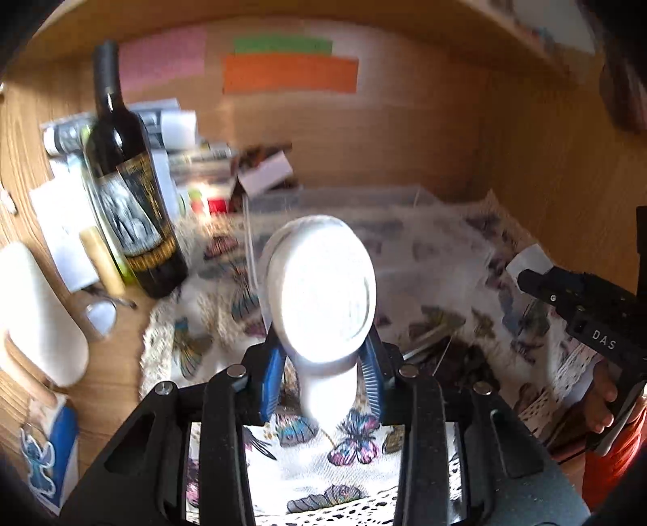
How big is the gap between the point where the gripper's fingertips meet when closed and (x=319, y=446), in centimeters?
10.3

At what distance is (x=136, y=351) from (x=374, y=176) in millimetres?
458

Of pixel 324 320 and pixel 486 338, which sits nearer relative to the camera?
pixel 324 320

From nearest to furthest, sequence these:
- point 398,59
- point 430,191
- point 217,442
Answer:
point 217,442 → point 398,59 → point 430,191

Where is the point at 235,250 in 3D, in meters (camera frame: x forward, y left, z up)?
(0.298, 0.111, 0.015)

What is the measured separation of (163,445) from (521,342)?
33.5cm

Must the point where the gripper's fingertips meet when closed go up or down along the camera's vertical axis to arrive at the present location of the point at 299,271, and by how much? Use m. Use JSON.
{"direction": "up", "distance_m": 0.032}

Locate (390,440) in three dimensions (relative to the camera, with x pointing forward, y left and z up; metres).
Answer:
(0.151, -0.051, -0.138)

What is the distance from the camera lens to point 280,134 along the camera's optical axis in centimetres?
34.9

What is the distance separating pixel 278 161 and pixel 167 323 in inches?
9.60

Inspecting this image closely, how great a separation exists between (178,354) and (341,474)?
0.174 meters

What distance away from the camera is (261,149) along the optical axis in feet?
1.019

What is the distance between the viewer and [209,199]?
27.5 cm

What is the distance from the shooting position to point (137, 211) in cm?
18.1

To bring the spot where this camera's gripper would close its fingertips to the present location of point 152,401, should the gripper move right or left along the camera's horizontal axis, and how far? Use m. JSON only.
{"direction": "left", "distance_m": 0.053}

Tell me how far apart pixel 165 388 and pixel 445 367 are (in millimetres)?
220

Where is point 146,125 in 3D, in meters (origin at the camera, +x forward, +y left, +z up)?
(0.180, 0.186, 0.143)

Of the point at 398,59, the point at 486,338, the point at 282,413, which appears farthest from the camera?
the point at 398,59

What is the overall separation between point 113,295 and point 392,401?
34.3cm

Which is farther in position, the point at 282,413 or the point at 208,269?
the point at 208,269

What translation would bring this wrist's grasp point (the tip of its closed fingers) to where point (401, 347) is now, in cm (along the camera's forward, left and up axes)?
(8.9, -7.4, -4.7)

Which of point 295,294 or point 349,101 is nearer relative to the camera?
point 295,294

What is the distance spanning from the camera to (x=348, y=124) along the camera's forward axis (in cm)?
36.6

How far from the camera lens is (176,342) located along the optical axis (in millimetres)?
201

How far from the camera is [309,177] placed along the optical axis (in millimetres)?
411

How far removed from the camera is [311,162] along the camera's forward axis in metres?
0.394

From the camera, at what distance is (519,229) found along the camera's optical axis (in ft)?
1.214
